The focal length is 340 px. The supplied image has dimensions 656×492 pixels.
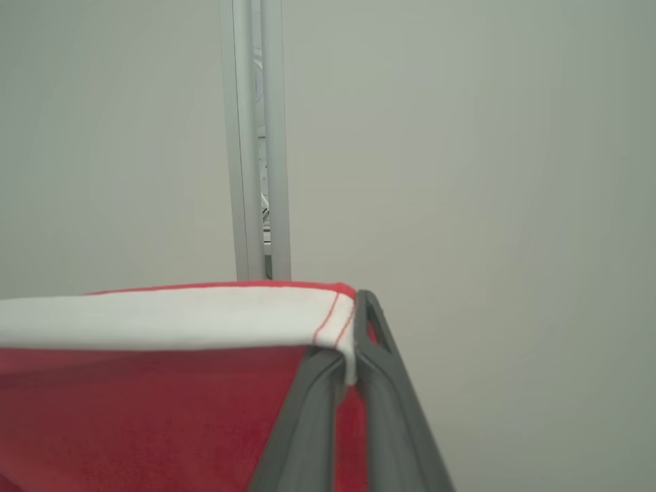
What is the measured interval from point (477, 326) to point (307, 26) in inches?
15.66

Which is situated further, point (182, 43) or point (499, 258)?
point (182, 43)

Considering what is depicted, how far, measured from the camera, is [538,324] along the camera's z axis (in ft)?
1.194

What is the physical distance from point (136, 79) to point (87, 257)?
0.252 meters

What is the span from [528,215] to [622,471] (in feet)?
1.030

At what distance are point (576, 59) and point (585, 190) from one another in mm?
131

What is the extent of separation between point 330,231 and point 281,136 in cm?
12.7

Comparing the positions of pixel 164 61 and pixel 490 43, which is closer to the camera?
pixel 490 43

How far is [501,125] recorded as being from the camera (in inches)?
14.38

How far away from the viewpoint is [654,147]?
31.5 centimetres

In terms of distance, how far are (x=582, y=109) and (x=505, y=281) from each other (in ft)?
0.632

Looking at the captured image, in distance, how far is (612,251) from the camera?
1.094ft

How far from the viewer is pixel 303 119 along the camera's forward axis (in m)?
0.420

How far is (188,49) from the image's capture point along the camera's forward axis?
16.63 inches

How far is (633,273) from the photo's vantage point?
0.327 metres

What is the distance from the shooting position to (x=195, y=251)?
460 mm

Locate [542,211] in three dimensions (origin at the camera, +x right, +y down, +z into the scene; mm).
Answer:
(231, -38, 356)

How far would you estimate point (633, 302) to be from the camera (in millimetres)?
328

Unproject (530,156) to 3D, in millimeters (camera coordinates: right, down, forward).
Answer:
(216, -96, 357)

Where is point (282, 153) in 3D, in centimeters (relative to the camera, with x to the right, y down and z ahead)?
(-5.5, -11.1, 42.3)

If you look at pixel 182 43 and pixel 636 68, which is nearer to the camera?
pixel 636 68
